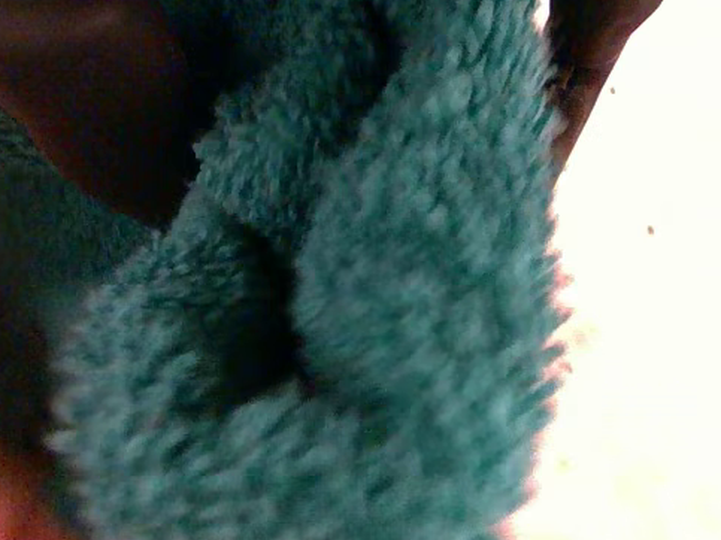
### The point at [660, 343] is how far from the camera, in meters?
Estimated at 0.521 m.

### the camera and the point at [678, 406] more than 0.3 m apart? Write 1 for yes and 0 for no.
1

### Give the depth of the point at [673, 239] relative to the camera. (in meters)
It's roughly 0.534 m from the lens.

### please estimate depth for the point at [605, 99]
(in meters)
About 0.553 m from the camera.

### What's the camera's distance to the point at [654, 270], in meters?
The camera is 0.530 m from the point at [654, 270].

